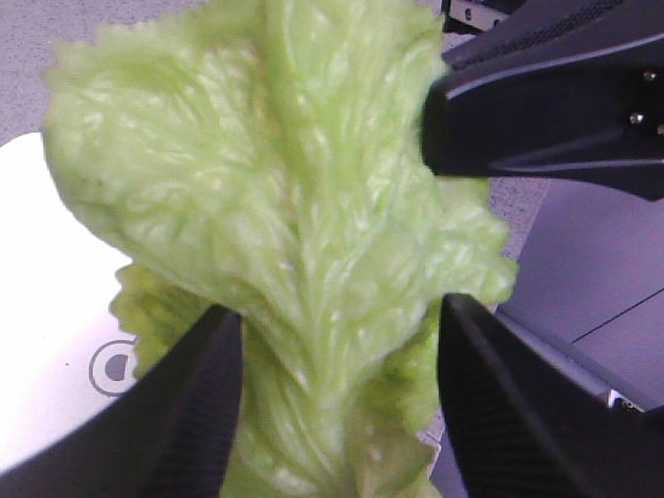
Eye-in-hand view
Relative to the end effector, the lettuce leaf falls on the left.
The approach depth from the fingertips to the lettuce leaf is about 18 millimeters.
